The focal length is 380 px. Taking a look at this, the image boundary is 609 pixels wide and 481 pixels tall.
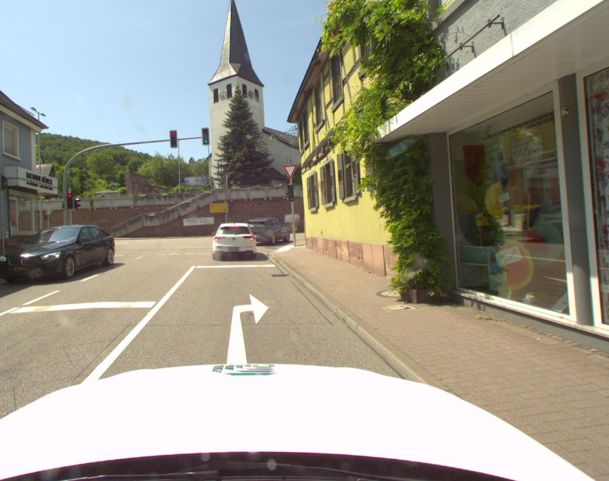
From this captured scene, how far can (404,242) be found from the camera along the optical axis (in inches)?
249

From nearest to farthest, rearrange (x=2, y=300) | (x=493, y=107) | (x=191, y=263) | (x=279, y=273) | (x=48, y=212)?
(x=493, y=107) → (x=2, y=300) → (x=279, y=273) → (x=191, y=263) → (x=48, y=212)

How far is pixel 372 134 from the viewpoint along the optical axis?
21.0ft

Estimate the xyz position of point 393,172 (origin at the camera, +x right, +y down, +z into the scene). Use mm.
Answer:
(1400, -1118, 6663)

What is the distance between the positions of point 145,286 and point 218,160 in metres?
43.8

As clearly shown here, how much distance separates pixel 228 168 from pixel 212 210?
30.0ft

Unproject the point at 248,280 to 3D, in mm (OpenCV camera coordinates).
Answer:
(-1499, 997, 9695)

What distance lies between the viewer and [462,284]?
6522mm

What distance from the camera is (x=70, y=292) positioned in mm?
7829

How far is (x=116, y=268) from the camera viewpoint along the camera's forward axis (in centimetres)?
1204

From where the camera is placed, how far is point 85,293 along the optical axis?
309 inches

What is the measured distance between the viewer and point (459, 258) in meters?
6.47

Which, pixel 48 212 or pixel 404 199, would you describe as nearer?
pixel 404 199

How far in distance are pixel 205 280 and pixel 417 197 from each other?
18.4 feet

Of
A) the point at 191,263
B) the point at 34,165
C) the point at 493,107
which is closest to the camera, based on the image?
the point at 493,107

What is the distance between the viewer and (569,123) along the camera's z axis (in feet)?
13.9

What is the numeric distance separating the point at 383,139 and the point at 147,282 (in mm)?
6420

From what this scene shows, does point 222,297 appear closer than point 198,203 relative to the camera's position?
Yes

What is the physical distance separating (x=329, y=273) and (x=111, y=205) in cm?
4072

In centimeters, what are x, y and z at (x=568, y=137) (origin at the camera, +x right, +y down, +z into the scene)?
(253, -102, 425)

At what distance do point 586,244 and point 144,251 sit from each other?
18.7m

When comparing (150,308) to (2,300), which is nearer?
(150,308)

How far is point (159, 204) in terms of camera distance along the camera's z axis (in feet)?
144
